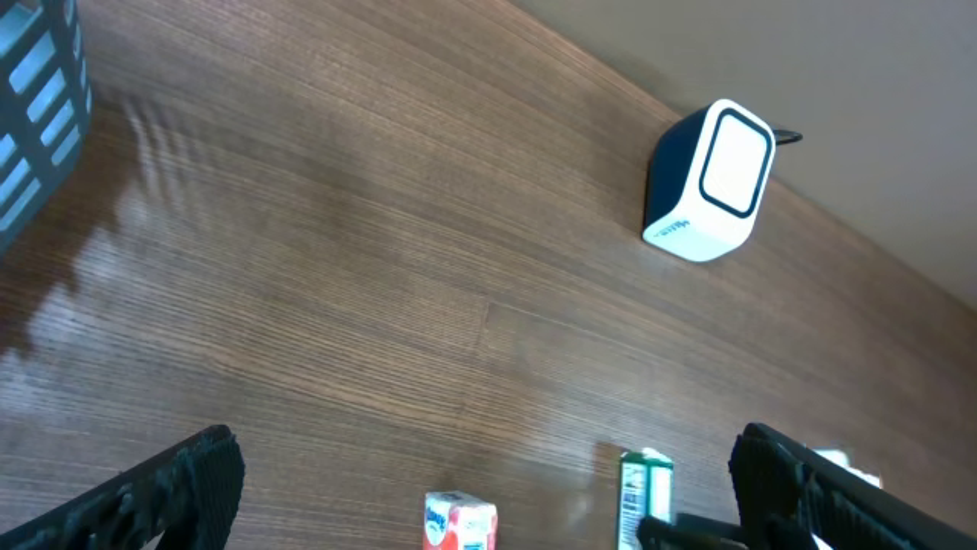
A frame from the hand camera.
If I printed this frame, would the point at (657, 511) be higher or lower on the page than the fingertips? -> lower
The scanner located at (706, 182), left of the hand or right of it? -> right
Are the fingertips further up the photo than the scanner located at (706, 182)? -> no
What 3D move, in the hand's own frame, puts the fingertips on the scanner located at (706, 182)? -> 18.3 centimeters to the right; 4.0 centimeters down; 34.1 centimeters forward
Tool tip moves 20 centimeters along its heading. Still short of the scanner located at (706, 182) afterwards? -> yes
